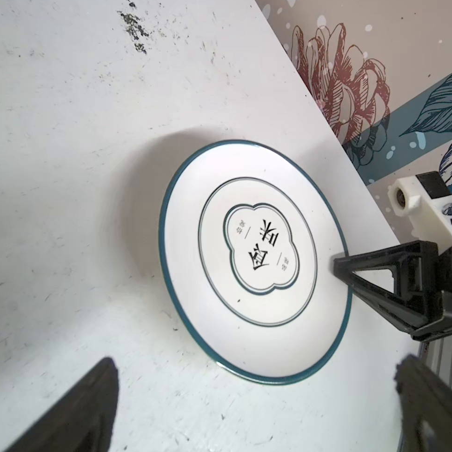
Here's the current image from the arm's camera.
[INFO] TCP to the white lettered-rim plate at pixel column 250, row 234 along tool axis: 6.7 inches
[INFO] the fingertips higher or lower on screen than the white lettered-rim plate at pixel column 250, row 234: lower
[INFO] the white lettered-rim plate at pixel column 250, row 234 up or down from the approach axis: down
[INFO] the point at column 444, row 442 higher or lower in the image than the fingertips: lower
